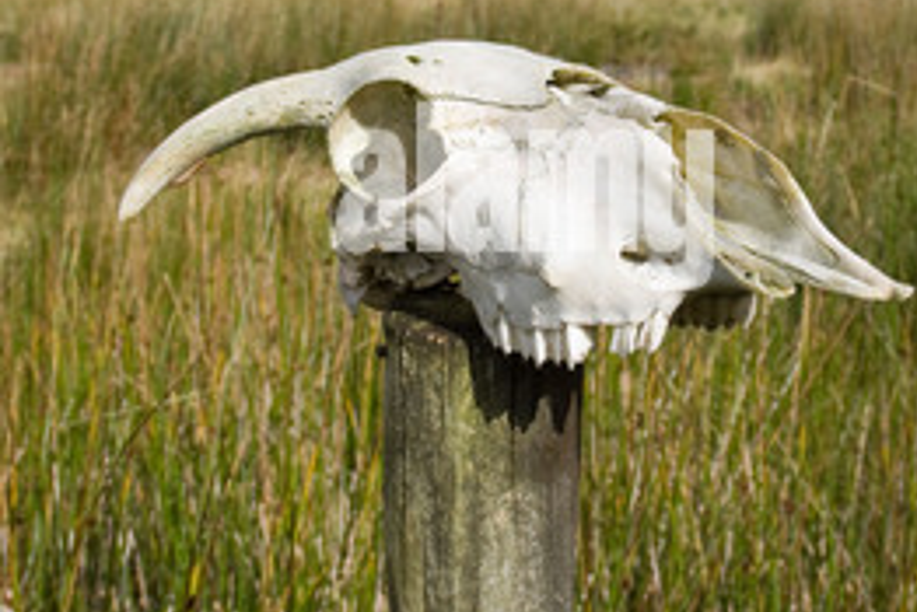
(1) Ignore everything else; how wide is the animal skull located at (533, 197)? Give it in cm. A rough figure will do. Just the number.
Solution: 12
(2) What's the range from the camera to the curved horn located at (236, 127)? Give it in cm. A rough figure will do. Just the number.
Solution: 64
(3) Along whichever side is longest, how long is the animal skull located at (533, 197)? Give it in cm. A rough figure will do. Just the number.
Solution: 29
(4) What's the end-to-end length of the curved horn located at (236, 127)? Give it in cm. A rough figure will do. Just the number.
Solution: 11
